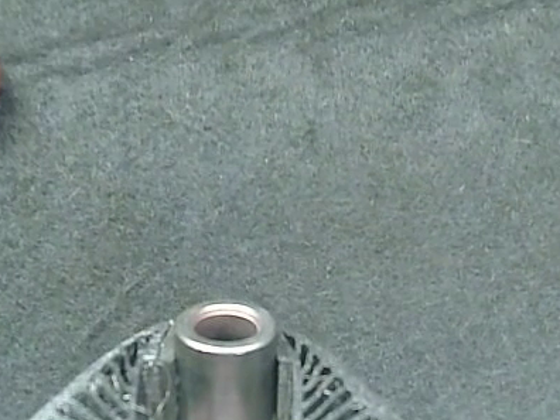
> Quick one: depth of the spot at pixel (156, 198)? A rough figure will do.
18 centimetres
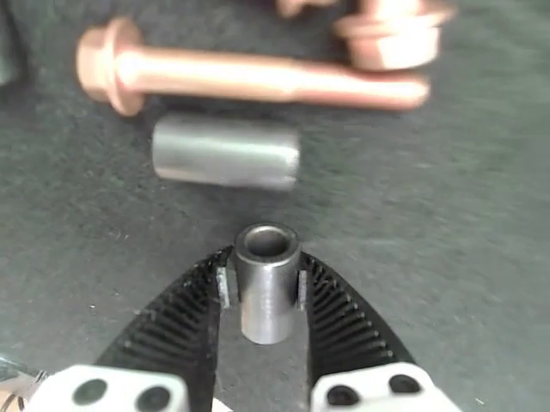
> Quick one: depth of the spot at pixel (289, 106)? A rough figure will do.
11 centimetres
